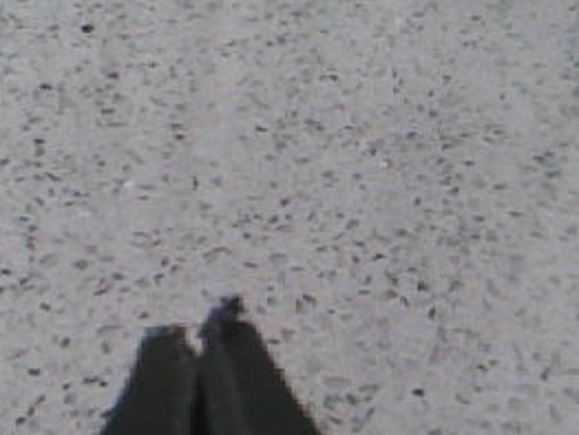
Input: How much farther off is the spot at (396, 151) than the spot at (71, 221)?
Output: Estimated 32 millimetres.
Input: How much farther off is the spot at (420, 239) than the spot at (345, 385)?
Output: Estimated 29 millimetres.
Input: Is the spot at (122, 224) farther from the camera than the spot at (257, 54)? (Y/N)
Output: N
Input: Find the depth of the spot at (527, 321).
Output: I'd say 202 millimetres.
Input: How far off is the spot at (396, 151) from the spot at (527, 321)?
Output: It comes to 48 millimetres.
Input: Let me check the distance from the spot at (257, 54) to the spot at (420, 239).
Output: Around 64 millimetres.
